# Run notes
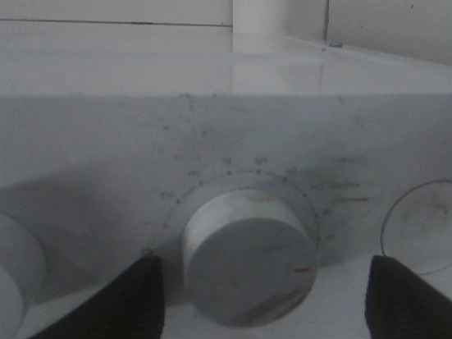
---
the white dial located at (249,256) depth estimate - 109 millimetres.
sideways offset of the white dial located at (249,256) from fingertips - 4 millimetres left.
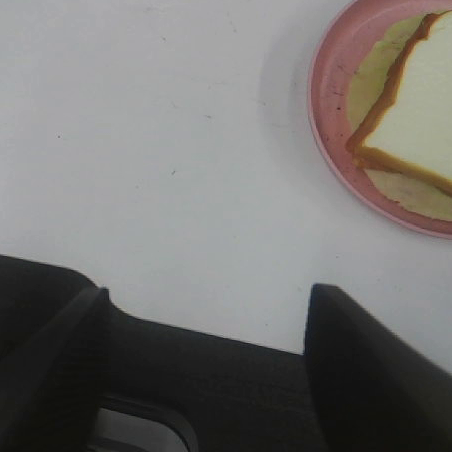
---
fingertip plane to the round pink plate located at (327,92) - 295 millimetres.
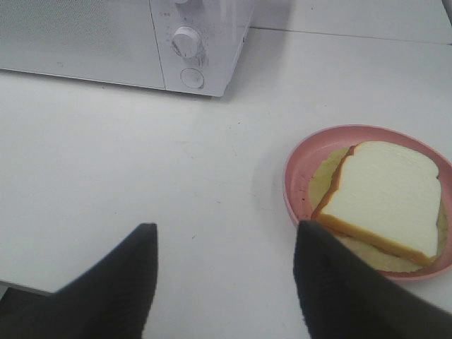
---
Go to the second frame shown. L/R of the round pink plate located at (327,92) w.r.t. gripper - Right.
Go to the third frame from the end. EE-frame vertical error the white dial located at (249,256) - 15 millimetres up.
